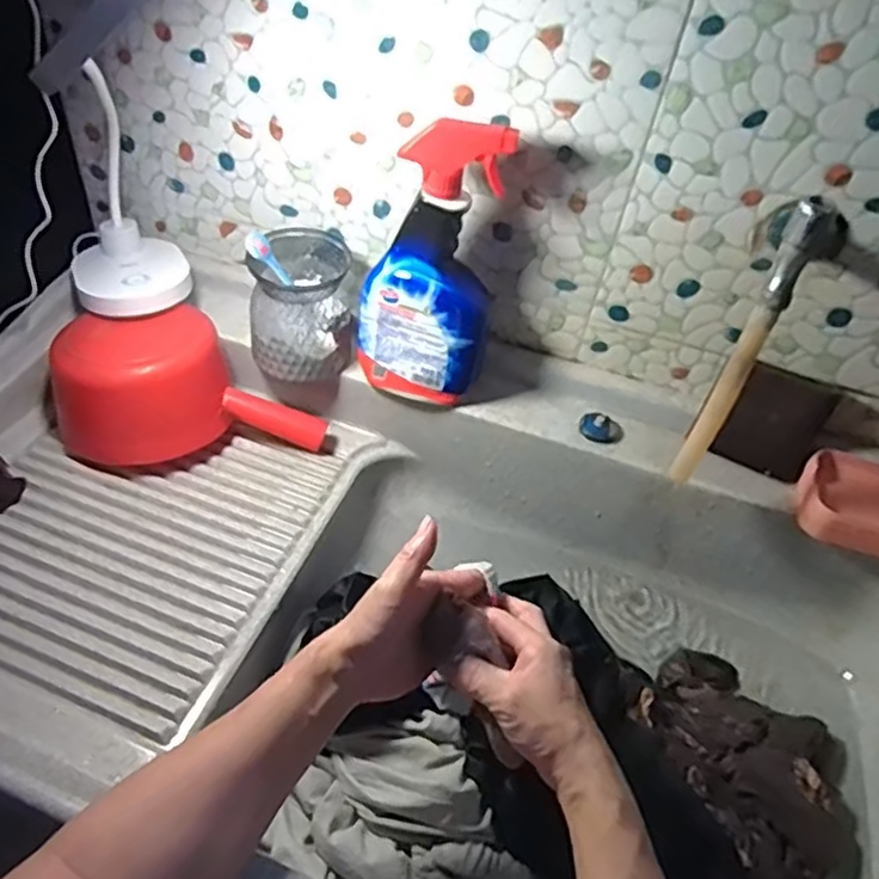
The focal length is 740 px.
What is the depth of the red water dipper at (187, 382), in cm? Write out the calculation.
Edges: (63, 447), (324, 421)
Actual size ≈ 27.1 cm
Apparent size = √((324 - 63)² + (447 - 421)²) = 262 px
Distance = focal length · actual size / apparent size = 740 · 27.1 / 262 = 76.5 cm
